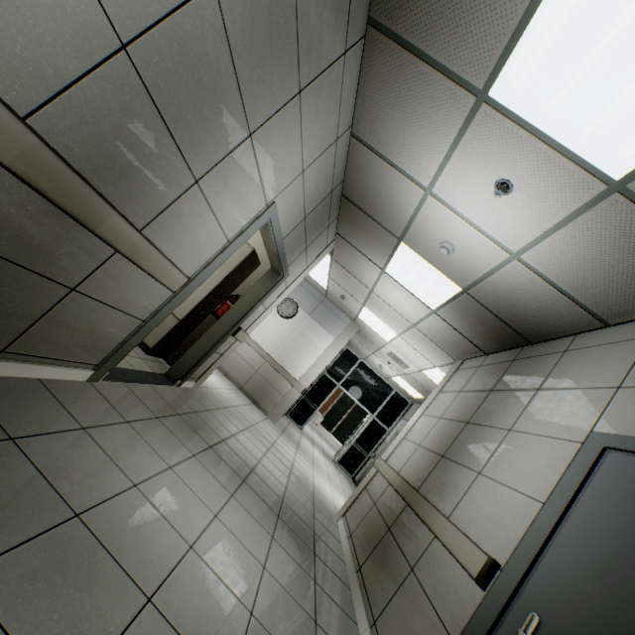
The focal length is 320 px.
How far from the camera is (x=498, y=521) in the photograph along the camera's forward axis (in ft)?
7.34

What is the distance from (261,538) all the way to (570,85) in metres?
3.70

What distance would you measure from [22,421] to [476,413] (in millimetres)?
3992

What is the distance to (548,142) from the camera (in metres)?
2.03

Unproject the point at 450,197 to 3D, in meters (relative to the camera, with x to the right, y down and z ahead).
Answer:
(1.23, -1.10, 2.93)

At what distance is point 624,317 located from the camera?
2600mm

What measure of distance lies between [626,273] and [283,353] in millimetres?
6852

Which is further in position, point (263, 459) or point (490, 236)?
point (263, 459)

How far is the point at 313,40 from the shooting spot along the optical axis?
1987 mm

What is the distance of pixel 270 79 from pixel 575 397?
125 inches

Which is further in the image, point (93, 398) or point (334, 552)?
point (334, 552)

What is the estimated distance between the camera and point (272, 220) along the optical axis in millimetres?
3139

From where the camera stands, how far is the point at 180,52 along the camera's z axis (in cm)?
142

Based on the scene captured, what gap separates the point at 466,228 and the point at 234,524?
130 inches

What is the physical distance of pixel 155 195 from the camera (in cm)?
186

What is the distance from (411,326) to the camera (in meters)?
5.99

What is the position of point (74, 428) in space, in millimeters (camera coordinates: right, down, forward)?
(-1503, 685, 1967)

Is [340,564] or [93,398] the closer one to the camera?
[93,398]

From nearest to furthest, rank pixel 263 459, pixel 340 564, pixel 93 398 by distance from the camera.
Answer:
pixel 93 398 → pixel 340 564 → pixel 263 459

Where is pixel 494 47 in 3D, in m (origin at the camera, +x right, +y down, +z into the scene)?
(1.03, -1.57, 1.84)

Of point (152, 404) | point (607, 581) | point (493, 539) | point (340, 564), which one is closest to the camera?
point (607, 581)

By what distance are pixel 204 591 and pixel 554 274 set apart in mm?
3398

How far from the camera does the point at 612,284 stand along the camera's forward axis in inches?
96.4
